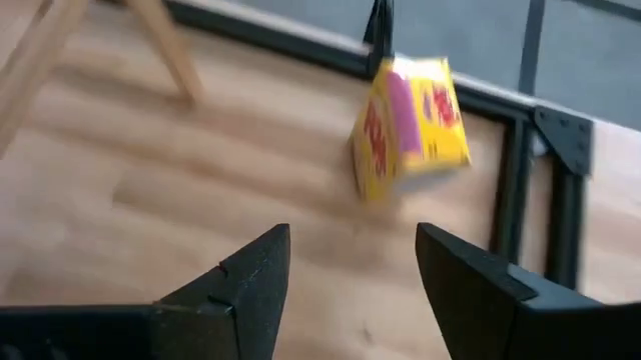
[request] What side-to-side motion aligns the claw with the yellow box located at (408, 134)?
[reply] 35 millimetres to the right
[request] i need the depth for the yellow box
[reply] 183 millimetres
[request] vertical gripper-frame offset to the yellow box?
[reply] 16 millimetres up
